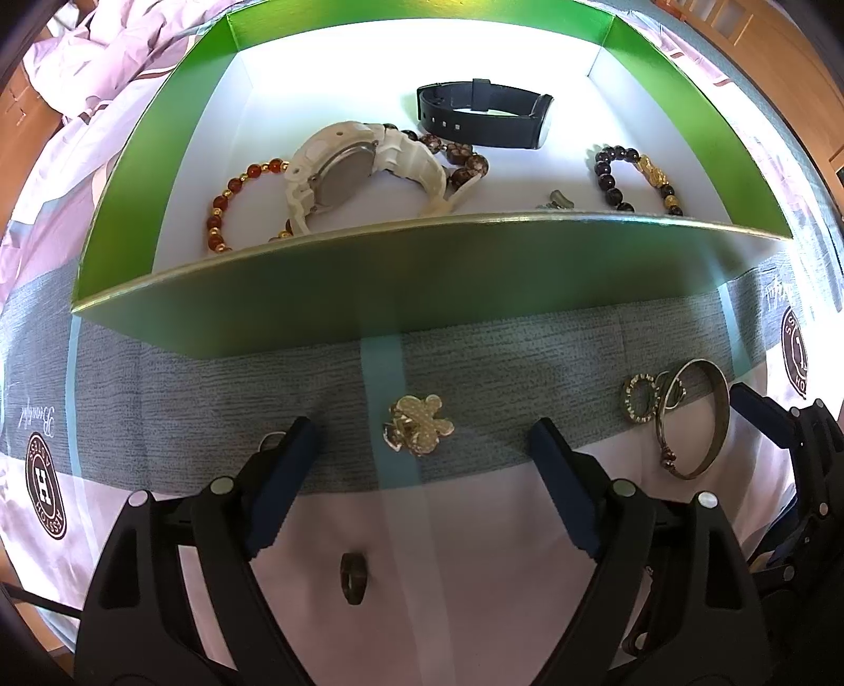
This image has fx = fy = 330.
### Determine whether the green box at (401,280) or the white watch at (348,174) is closer to the camera.
the green box

### To pick up the gold flower brooch at (420,425), how wide is it across? Give it in centimetres.
2.5 centimeters

### Estimate depth: the small charm at (559,199). Give it in centimetres.
13.9 centimeters

